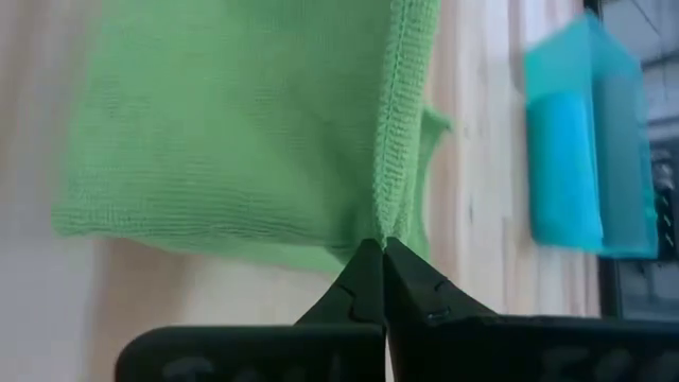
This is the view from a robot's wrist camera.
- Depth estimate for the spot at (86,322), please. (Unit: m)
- 0.150 m
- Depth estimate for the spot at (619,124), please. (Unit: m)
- 0.494 m
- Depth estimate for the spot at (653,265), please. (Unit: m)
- 2.280 m
